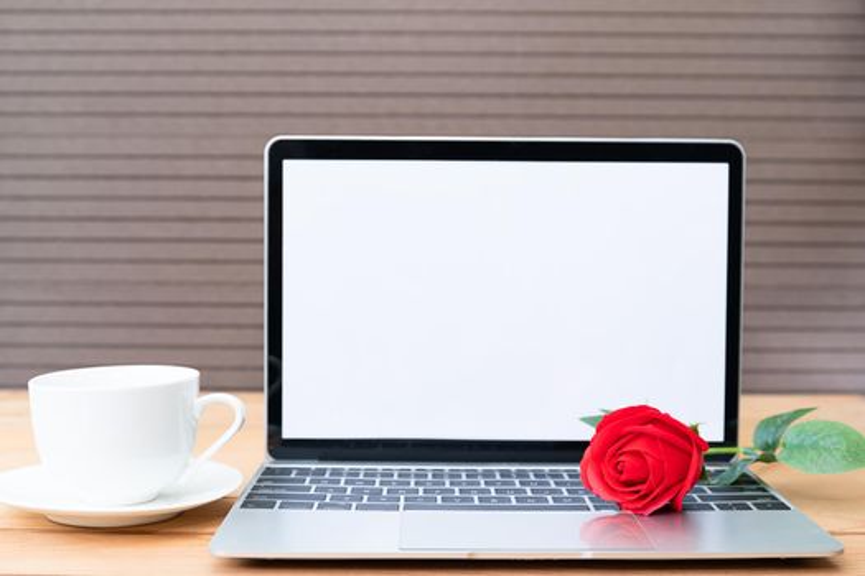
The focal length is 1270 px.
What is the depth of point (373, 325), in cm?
74.5
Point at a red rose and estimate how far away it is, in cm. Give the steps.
Location: (643, 459)
Edges: (580, 463), (702, 459)
Size in the image = sqrt((702 - 580)**2 + (463 - 459)**2) = 122 px
Actual size ~ 6.0 cm
Depth = focal length * actual size / size in the image = 1270 * 6.0 / 122 = 62.5 cm
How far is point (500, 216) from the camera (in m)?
0.744
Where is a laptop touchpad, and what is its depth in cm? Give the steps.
Location: (521, 530)
Edges: (402, 530), (649, 540)
Size in the image = sqrt((649 - 402)**2 + (540 - 530)**2) = 247 px
Actual size ~ 11.7 cm
Depth = focal length * actual size / size in the image = 1270 * 11.7 / 247 = 60.2 cm
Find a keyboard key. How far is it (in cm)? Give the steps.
Location: (496, 507)
Edges: (404, 507), (587, 509)
Size in the image = sqrt((587 - 404)**2 + (509 - 507)**2) = 183 px
Actual size ~ 9.2 cm
Depth = focal length * actual size / size in the image = 1270 * 9.2 / 183 = 63.8 cm
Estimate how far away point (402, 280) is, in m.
0.744
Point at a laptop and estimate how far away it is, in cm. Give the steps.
Location: (498, 349)
Edges: (266, 374), (735, 325)
Size in the image = sqrt((735 - 266)**2 + (374 - 325)**2) = 472 px
Actual size ~ 27.6 cm
Depth = focal length * actual size / size in the image = 1270 * 27.6 / 472 = 74.3 cm
